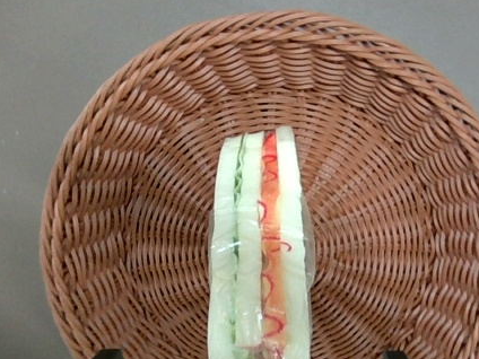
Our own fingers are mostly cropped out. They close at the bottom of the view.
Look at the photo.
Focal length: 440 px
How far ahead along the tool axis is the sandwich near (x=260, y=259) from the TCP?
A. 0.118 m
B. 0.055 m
B. 0.055 m
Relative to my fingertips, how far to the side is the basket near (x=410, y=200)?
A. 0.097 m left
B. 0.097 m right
B. 0.097 m right
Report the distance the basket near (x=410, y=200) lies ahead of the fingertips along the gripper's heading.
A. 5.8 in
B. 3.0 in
A. 5.8 in
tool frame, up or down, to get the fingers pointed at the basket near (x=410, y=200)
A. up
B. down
A. up
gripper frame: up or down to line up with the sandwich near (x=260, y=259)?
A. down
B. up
B. up
